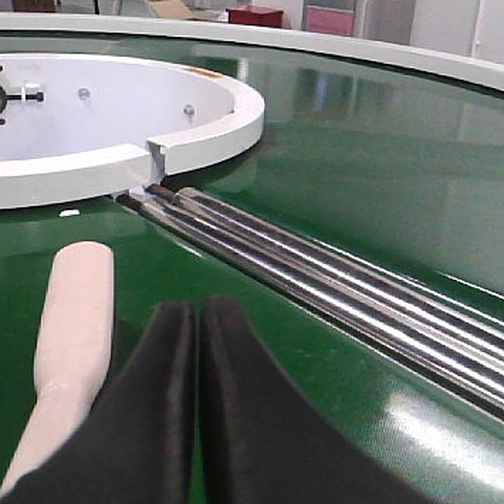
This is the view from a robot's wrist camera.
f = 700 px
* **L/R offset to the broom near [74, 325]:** 5.8 centimetres to the left.
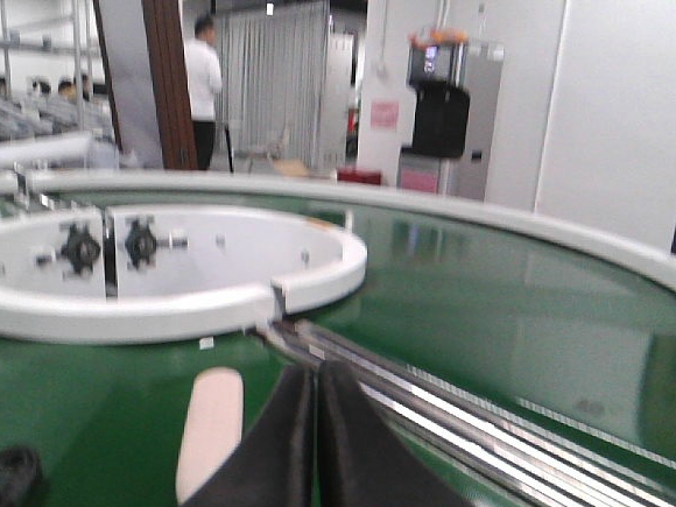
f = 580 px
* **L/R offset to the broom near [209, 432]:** 6.3 centimetres to the left.
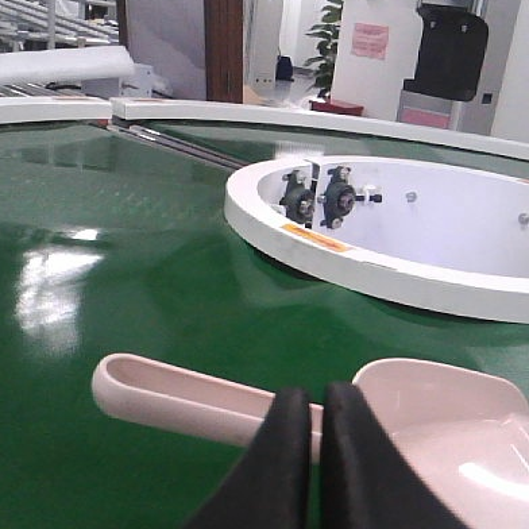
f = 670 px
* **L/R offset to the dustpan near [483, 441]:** 11.4 centimetres to the right.
